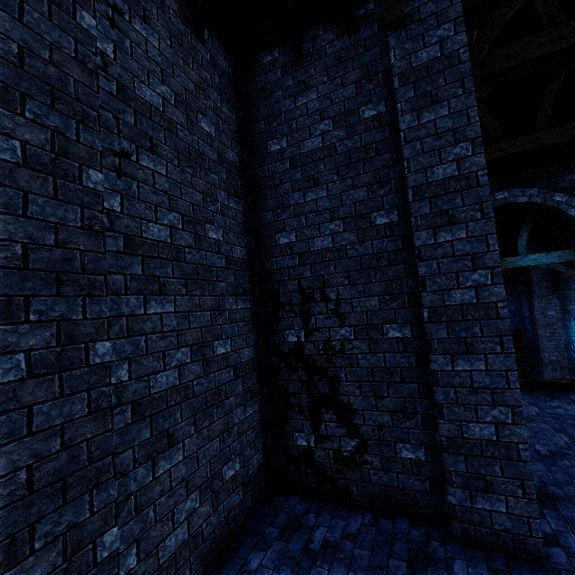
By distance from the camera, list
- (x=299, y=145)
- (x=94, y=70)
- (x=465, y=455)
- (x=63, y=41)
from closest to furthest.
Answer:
(x=63, y=41)
(x=94, y=70)
(x=465, y=455)
(x=299, y=145)

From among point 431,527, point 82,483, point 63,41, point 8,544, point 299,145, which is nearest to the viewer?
point 8,544

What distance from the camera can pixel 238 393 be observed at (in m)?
4.05

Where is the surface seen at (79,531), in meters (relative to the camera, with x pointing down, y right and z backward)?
(1.79, -1.53, -2.14)

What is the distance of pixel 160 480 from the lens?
9.17ft

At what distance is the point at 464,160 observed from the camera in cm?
333

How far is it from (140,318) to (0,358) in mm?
1045

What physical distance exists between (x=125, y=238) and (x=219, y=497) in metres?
3.16

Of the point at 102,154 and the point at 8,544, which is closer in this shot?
the point at 8,544

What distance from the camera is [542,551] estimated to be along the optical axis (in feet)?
9.65

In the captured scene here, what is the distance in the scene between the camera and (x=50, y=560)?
1969 millimetres

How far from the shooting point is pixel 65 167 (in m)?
2.34

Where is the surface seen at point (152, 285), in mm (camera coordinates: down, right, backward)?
(-20, -1381, -2969)

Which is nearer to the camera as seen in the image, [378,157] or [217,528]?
[217,528]

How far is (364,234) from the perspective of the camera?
408cm

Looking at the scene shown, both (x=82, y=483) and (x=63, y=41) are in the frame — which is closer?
(x=82, y=483)

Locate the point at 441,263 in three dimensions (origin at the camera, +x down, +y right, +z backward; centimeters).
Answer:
(-28, 181, -340)

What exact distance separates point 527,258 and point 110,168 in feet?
43.9

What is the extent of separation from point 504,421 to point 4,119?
5.15 m

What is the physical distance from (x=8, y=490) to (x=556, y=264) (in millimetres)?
14586

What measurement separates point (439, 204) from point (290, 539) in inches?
174

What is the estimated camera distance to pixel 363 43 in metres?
4.17

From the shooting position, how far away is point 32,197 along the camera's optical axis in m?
2.12
